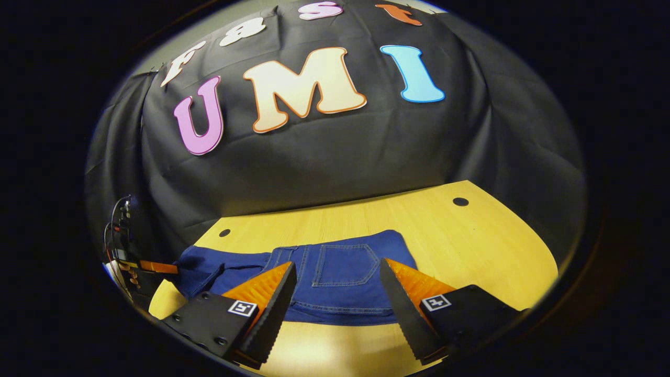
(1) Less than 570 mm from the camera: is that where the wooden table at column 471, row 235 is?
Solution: yes
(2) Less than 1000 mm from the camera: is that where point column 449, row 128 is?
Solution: yes
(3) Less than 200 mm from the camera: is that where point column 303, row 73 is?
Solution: no
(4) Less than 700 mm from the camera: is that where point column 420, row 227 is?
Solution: yes
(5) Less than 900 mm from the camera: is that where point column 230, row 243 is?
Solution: yes
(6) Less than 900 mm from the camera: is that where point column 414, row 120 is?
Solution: yes
